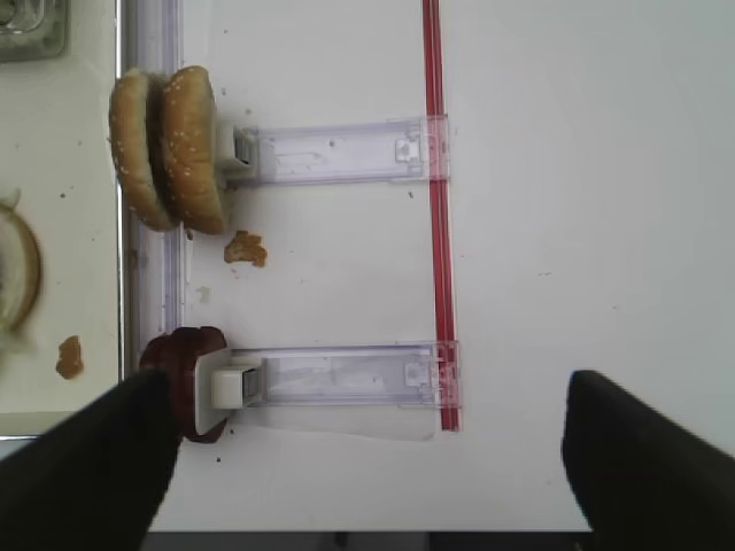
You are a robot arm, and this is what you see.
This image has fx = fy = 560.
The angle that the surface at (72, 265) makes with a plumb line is 89 degrees.
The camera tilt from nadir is 5 degrees.
